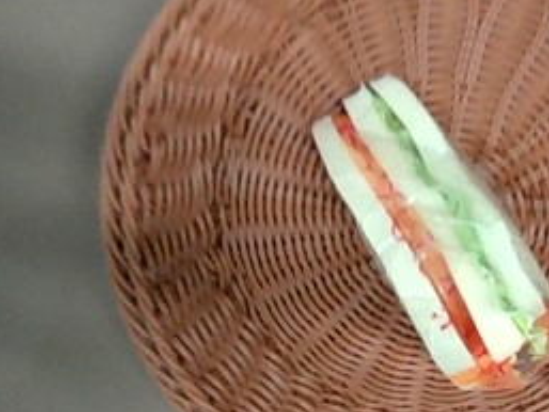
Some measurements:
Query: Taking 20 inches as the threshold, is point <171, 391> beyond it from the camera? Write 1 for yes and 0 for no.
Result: 0
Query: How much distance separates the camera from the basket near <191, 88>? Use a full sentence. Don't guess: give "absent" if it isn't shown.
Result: The basket near <191, 88> has a depth from the camera of 14.8 inches.
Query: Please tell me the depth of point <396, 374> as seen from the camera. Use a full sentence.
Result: In this image, the depth of point <396, 374> is roughly 16.1 inches.
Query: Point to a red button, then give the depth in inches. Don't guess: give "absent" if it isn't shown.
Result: absent
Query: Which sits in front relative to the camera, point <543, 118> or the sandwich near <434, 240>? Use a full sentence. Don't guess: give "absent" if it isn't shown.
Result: Of point <543, 118> and the sandwich near <434, 240>, the shallower in depth is the sandwich near <434, 240>.
